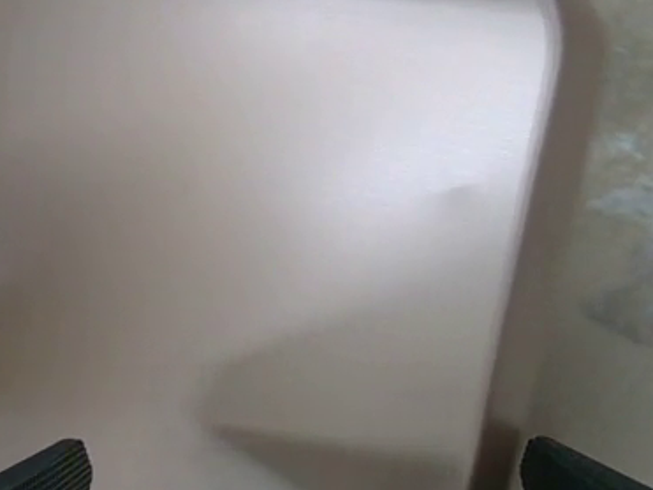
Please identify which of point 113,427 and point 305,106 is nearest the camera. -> Point 305,106 is in front.
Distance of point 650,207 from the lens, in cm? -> Around 26.6 centimeters.
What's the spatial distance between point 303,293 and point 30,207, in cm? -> I get 9.2 centimeters.
